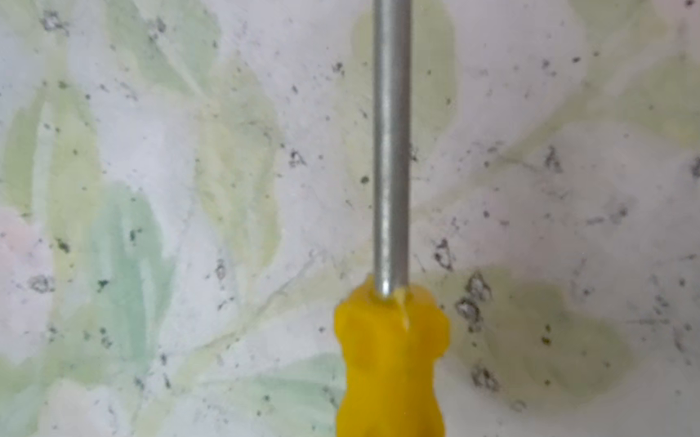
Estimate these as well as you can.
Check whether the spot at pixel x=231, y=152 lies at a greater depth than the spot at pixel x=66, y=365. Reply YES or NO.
NO.
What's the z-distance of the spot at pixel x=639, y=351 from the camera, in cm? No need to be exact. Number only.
12
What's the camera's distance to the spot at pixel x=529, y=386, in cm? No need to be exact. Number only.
12
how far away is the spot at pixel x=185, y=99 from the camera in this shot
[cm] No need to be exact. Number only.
13
